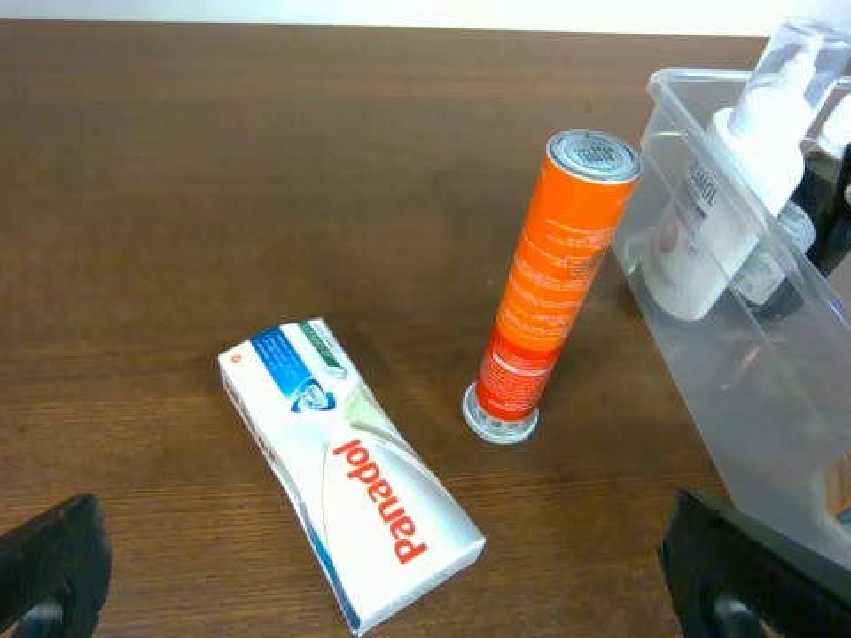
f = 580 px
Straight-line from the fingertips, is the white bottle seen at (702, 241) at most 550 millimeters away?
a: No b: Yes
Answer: b
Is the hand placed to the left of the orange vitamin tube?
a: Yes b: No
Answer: a
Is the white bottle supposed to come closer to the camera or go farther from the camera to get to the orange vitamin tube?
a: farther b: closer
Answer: b
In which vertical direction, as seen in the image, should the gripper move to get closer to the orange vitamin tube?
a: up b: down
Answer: a
